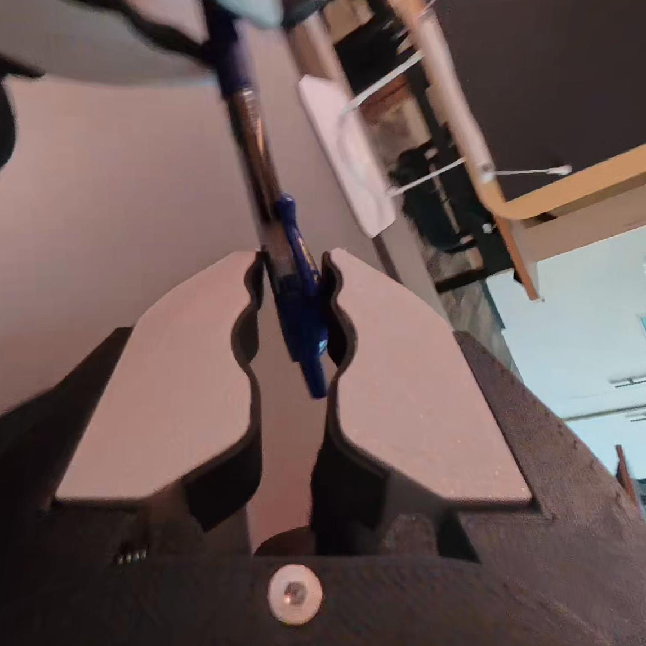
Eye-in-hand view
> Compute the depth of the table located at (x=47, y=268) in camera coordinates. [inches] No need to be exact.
roughly 8 inches
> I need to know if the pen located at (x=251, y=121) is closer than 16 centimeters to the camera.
yep
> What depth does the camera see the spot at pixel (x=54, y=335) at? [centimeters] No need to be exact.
roughly 21 centimeters
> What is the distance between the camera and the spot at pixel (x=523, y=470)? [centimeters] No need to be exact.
roughly 7 centimeters
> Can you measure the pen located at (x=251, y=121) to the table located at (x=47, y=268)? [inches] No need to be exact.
roughly 6 inches
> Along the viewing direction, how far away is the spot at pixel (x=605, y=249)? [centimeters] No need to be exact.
roughly 435 centimeters
